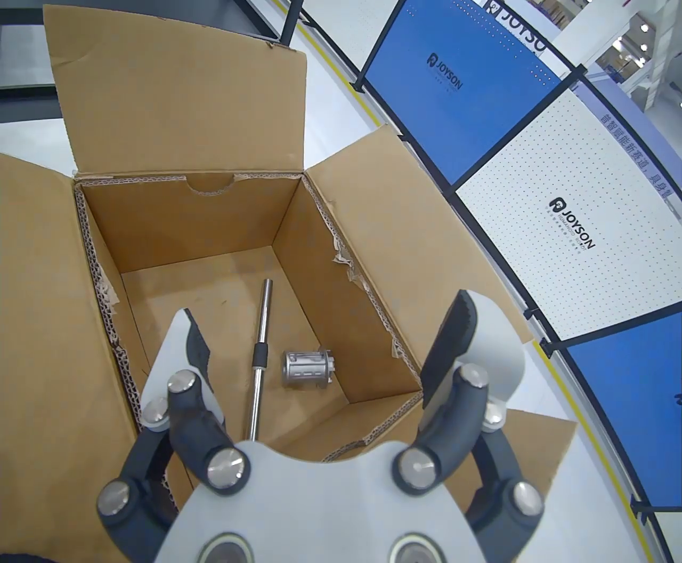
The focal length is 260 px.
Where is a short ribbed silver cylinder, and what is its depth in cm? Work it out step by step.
Location: (308, 370)
Endpoints: (282, 369), (334, 369)
Apparent size = 334 - 282 = 52 px
Physical size ≈ 6.9 cm
Depth = focal length × physical size / apparent size = 260 × 6.9 / 52 = 34.5 cm
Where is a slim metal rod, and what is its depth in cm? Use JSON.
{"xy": [260, 347], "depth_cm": 33.2}
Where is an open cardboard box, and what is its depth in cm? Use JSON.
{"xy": [176, 223], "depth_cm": 28.7}
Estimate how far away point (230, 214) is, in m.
0.317
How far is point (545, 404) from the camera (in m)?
1.568
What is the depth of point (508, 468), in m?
0.069
